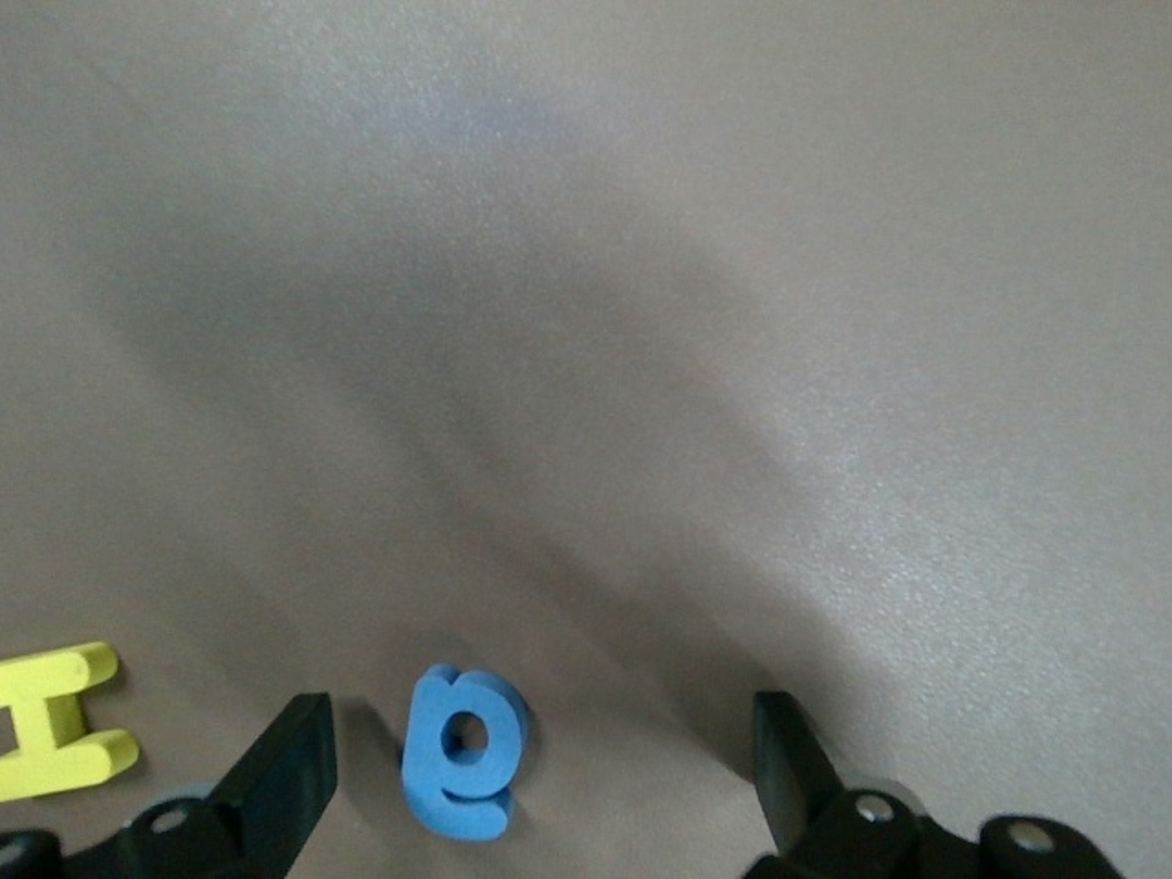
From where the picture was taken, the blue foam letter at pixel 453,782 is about 0.14 m away.
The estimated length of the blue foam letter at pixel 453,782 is 0.03 m.
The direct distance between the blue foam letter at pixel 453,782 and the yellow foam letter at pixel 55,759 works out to 0.09 m.
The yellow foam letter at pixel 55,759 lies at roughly 0.15 m from the camera.
